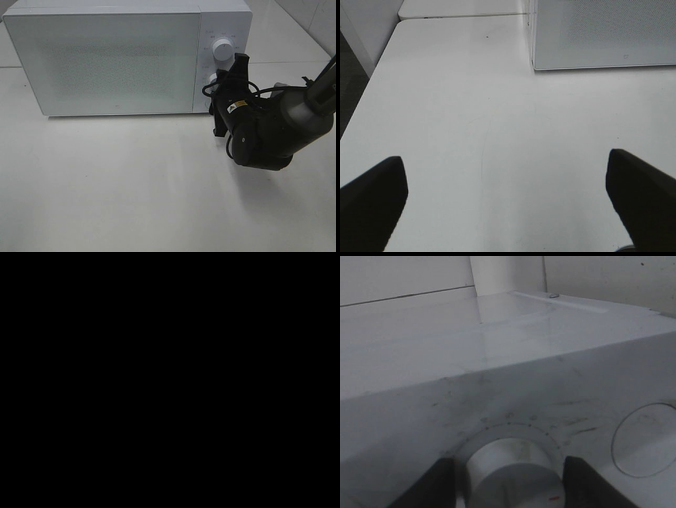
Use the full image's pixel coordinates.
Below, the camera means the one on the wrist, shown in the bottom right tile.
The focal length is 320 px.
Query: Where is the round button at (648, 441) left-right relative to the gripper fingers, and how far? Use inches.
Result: 2.4 inches right
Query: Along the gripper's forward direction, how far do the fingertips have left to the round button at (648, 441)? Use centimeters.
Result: 2.1 centimeters
